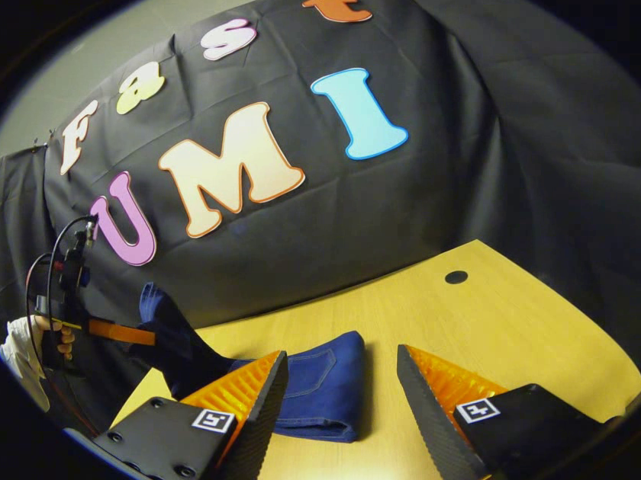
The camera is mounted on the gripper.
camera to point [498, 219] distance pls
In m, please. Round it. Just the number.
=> 0.65
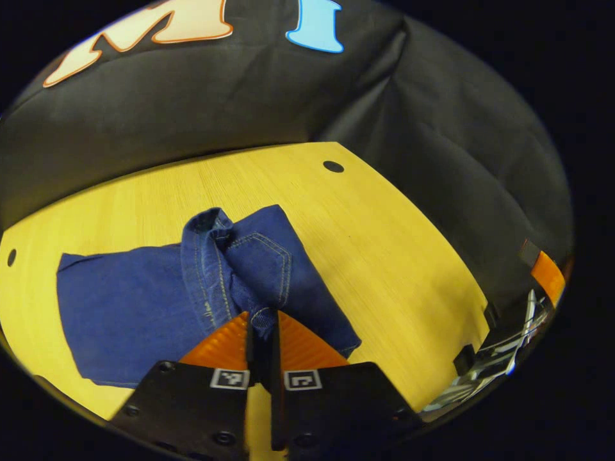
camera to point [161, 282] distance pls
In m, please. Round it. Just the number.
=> 0.16
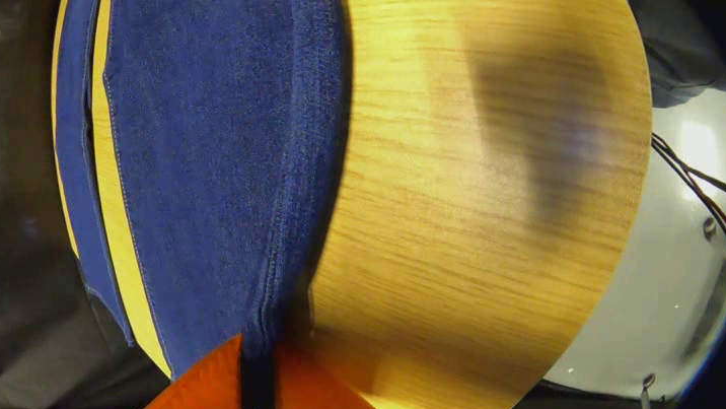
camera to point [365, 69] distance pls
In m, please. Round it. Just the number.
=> 0.07
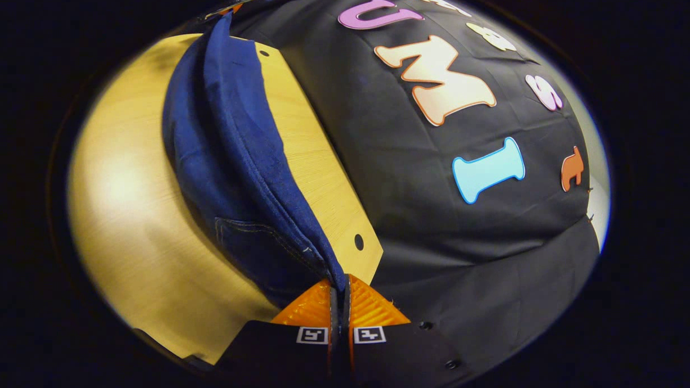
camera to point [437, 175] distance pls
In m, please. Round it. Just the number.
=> 0.55
